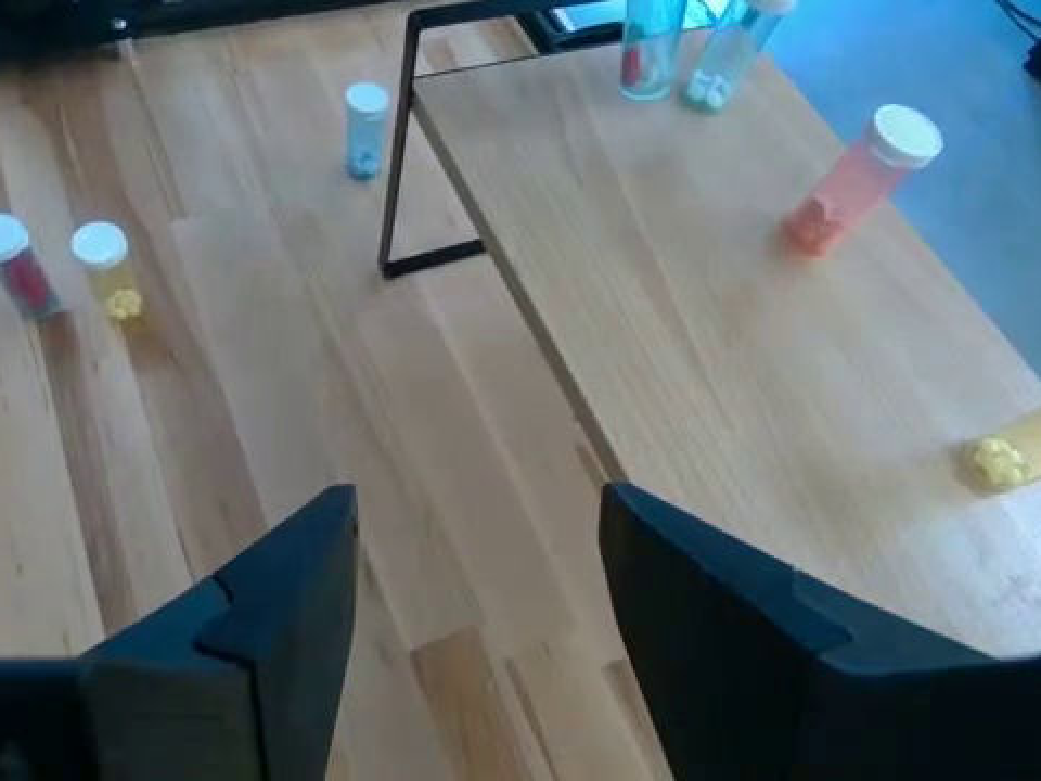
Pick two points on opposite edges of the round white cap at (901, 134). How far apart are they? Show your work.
Physical size: about 2.6 cm
Opposite edges: (877, 111), (928, 161)
Size in the image = sqrt((928 - 877)^2 + (161 - 111)^2) = 71 px
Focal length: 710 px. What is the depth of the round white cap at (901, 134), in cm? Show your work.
Distance from the camera = focal length * physical size / size in the image = 710 * 2.6 / 71 = 26.0 cm
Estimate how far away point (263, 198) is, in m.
0.465
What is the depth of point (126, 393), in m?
0.390
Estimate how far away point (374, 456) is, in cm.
39.4
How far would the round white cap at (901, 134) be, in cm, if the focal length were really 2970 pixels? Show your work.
Distance from the camera = focal length * physical size / size in the image = 2970 * 2.6 / 71 = 108.8 cm
